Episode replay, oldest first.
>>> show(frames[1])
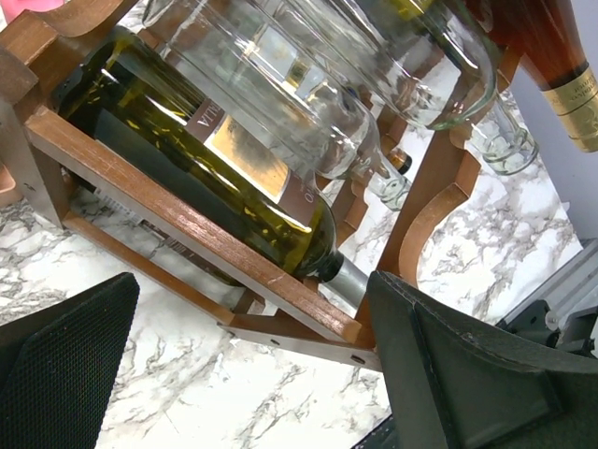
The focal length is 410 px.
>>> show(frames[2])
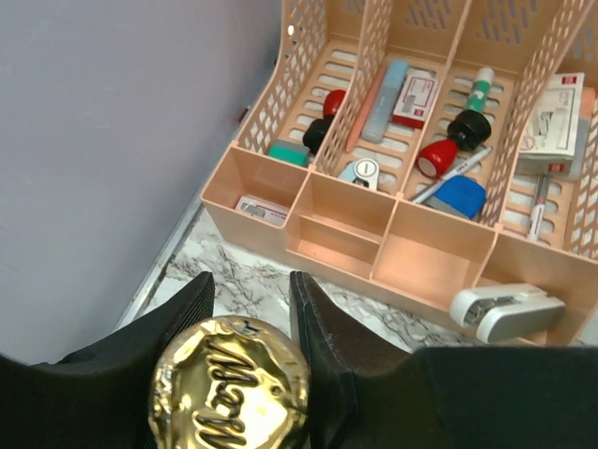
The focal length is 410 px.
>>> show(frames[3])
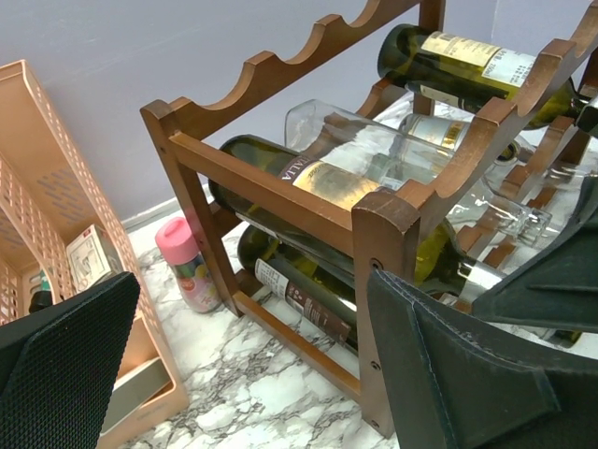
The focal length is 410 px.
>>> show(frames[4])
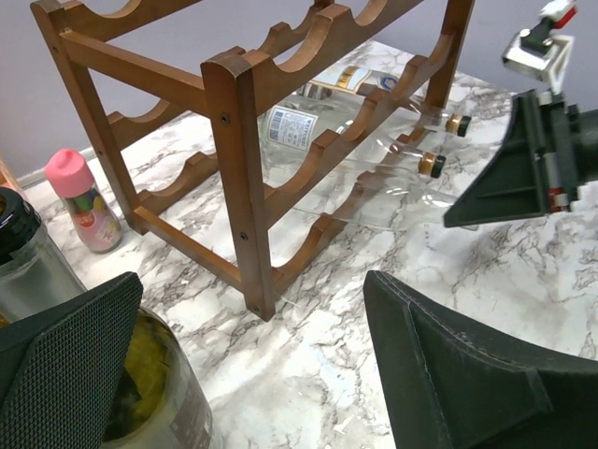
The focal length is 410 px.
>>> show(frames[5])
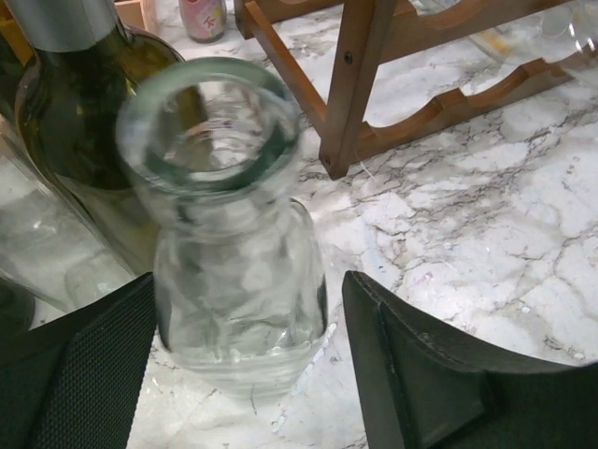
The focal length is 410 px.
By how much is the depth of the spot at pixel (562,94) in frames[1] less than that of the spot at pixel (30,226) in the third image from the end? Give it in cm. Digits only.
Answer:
15.8
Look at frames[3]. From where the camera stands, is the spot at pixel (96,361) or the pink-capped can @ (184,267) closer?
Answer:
spot at pixel (96,361)
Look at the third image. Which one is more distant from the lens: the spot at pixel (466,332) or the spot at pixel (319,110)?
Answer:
spot at pixel (319,110)
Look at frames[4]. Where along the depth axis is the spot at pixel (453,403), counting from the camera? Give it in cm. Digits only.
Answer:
8.4
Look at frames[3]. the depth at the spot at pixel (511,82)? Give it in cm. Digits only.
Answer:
44.1
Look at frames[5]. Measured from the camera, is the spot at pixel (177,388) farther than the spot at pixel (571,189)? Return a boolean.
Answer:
false
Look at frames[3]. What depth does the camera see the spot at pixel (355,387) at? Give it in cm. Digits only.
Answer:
36.0
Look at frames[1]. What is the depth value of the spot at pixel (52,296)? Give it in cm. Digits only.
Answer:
35.2
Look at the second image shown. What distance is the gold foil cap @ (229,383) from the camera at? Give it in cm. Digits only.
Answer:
8.3
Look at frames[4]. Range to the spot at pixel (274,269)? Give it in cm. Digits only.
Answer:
41.3
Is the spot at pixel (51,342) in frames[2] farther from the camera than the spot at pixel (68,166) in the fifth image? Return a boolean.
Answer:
true
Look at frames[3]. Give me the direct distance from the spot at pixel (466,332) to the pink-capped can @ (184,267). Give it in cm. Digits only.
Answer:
37.5
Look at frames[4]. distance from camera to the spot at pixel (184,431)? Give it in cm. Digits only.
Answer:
21.0
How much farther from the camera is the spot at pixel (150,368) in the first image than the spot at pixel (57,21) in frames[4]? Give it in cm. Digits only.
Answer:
6.5
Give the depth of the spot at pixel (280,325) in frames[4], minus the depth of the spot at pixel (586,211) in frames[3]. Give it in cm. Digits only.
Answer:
17.2
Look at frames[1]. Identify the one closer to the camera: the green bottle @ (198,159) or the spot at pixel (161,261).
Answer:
green bottle @ (198,159)
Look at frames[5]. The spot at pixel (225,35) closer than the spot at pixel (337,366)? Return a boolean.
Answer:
false
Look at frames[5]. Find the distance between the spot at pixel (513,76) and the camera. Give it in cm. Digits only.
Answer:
39.2
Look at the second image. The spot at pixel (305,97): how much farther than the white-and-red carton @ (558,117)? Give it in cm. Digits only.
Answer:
9.1
